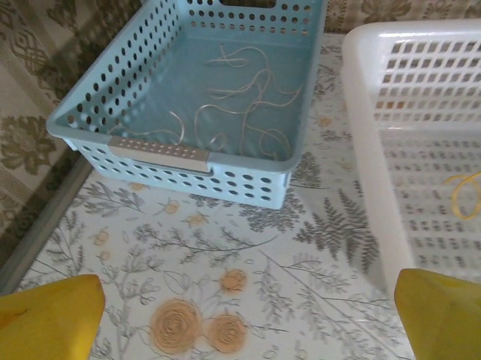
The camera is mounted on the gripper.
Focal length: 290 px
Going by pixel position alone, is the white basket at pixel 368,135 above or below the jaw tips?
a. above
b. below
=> a.
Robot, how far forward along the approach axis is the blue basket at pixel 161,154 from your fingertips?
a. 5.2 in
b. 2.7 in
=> a.
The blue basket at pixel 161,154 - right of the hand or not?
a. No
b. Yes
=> a.
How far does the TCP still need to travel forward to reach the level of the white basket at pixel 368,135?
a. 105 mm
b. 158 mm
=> a.
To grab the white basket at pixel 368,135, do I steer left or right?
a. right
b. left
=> a.
